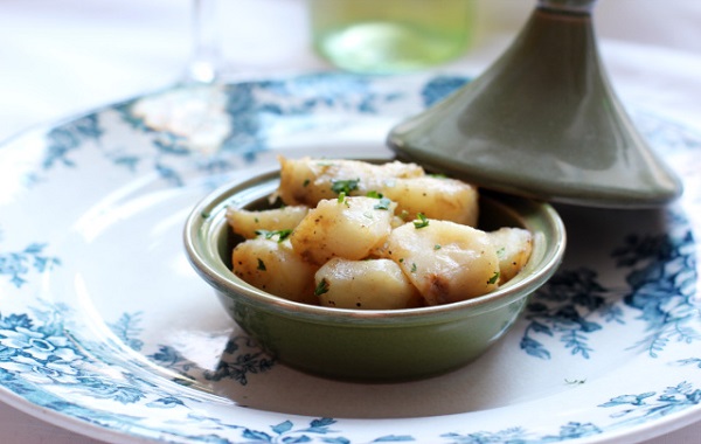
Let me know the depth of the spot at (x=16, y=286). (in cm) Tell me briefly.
Maybe 53 centimeters.

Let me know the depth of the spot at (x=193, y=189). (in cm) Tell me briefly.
Maybe 64 centimeters.

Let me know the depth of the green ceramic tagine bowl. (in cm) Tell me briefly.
Maybe 47 centimeters.

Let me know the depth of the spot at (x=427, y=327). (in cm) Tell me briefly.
Maybe 47 centimeters.

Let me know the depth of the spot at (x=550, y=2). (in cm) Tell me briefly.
Maybe 60 centimeters.

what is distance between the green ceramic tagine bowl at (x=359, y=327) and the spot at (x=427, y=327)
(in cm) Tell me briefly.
Around 2 centimeters, point to point.

